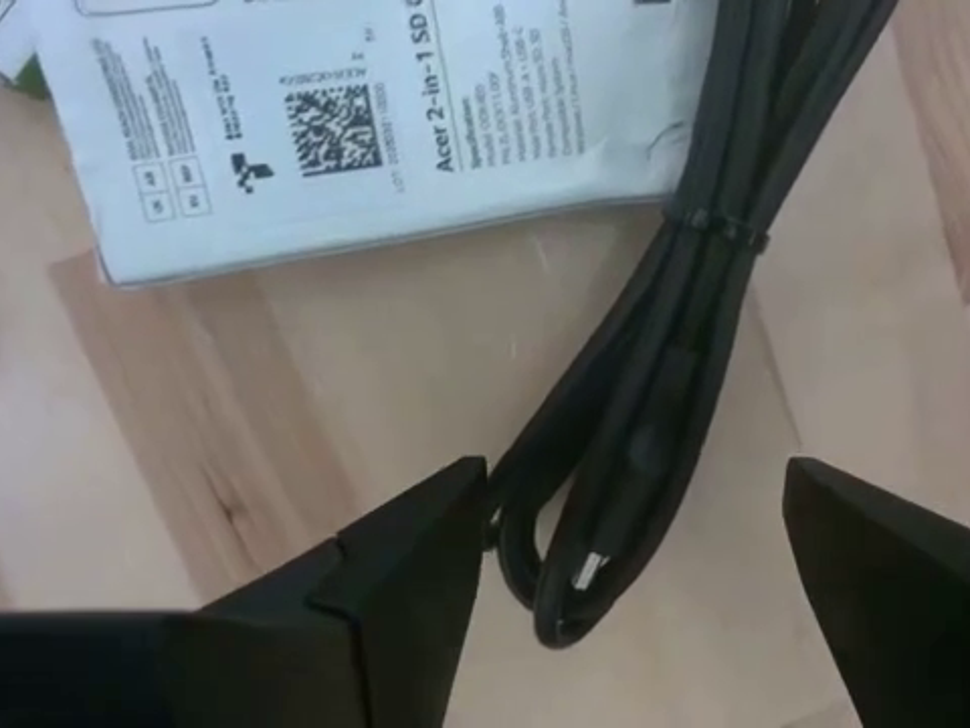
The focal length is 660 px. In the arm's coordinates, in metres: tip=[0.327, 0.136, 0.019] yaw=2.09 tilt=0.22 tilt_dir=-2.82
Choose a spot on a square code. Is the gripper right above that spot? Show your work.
Square code: pixel (332, 122)
Going straight down, the gripper lands at: (637, 473)
Gap right in the picture ≈ -0.050 m
Gap up in the picture ≈ 0.057 m
Picture right, in the arm's axes = (cos(yaw), sin(yaw)) = (cos(2.09), sin(2.09)) = (-0.496, 0.868)
Picture up, in the arm's axes = (-sin(yaw), cos(yaw)) = (-0.868, -0.496)
Move = gap right × picture right + gap up × picture up = -0.050 × (-0.496, 0.868) + 0.057 × (-0.868, -0.496) = (-0.025, -0.072) m
New position = tip + move = (0.327, 0.136) + (-0.025, -0.072) = (0.302, 0.064) m
Length of the move = √((-0.025)² + (-0.072)²) = 0.076 m
Lined up (within 0.02 m)? 0.076 ≥ 0.02, so no
